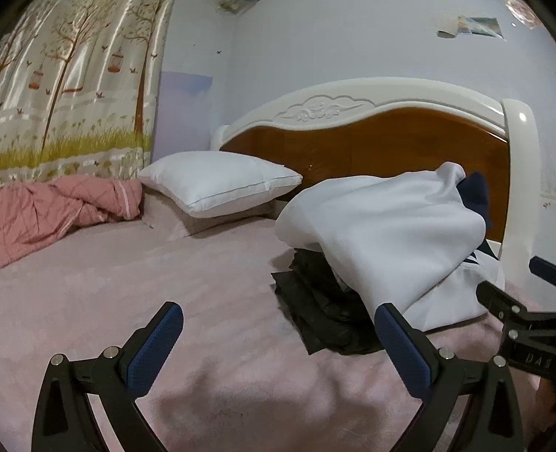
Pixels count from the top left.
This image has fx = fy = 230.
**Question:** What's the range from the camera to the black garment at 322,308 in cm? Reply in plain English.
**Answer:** The black garment at 322,308 sits 22.0 centimeters from the camera.

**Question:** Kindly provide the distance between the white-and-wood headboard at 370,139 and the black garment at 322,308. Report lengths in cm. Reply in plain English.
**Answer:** A straight line from the white-and-wood headboard at 370,139 to the black garment at 322,308 would be 57.8 centimeters long.

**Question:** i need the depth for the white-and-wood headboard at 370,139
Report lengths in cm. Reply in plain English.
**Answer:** The image puts the white-and-wood headboard at 370,139 at a depth of 61.3 centimeters.

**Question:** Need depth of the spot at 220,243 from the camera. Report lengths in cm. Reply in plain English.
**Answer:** The range from the camera to the spot at 220,243 is 56.6 centimeters.

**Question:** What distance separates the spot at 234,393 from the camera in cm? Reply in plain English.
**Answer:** From where the picture was taken, the spot at 234,393 is about 16.0 centimeters away.

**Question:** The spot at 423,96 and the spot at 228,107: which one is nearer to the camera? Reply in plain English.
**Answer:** Weighing the spot at 423,96 against the spot at 228,107 for camera distance, the nearer is the spot at 423,96.

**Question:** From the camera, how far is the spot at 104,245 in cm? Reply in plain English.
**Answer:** The z-distance from the camera to the spot at 104,245 is 52.0 centimeters.

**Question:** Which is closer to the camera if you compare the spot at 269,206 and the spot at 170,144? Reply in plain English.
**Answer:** In the comparison between the spot at 269,206 and the spot at 170,144, the closer to the camera is the spot at 269,206.

